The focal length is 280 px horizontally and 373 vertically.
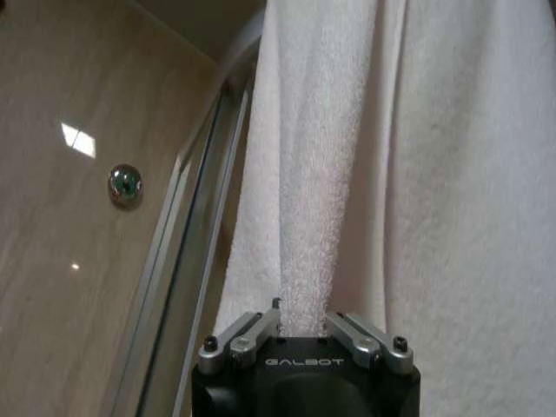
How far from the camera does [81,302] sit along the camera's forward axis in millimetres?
700

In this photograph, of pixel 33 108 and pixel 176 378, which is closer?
pixel 176 378

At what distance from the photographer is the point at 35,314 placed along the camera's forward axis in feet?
2.137

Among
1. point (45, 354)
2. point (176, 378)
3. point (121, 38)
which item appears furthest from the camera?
point (121, 38)

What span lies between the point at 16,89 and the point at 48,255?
0.342m

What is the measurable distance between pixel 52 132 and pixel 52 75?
131 millimetres

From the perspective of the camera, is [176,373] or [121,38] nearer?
[176,373]

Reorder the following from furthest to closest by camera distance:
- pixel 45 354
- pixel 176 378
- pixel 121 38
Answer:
pixel 121 38 → pixel 45 354 → pixel 176 378

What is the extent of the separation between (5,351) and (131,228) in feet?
1.055

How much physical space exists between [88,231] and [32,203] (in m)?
0.129

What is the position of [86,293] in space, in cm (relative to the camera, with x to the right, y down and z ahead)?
(-50.0, 15.7, 70.9)

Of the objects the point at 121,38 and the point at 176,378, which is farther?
the point at 121,38

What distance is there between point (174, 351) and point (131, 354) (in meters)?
0.386

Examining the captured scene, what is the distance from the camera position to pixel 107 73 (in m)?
0.851

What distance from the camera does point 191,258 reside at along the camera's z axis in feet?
1.500

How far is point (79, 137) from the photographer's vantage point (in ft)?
2.553

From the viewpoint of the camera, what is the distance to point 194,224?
1.584 ft

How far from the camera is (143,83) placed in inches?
35.42

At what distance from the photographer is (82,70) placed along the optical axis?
817mm

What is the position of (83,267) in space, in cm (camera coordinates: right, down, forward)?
(-51.4, 10.9, 71.9)

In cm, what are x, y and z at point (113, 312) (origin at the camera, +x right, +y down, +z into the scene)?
(-44.3, 19.9, 73.0)

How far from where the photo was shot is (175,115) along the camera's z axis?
0.930m

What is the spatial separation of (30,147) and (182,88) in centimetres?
43.8
